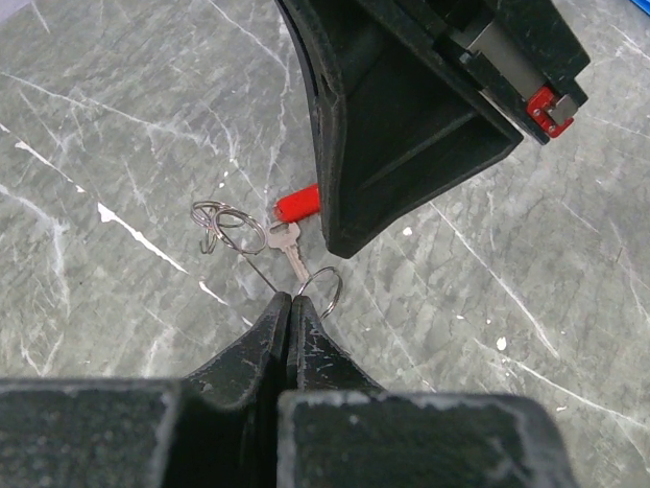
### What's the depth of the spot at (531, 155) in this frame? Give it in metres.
Roughly 0.34 metres.

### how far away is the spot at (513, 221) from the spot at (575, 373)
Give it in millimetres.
Roughly 106 millimetres.

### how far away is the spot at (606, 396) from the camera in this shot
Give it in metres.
Roughly 0.26 metres.

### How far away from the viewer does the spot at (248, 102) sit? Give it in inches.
Roughly 15 inches.

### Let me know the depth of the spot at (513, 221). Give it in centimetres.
Roughly 32 centimetres.

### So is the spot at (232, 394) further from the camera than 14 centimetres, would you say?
Nope.

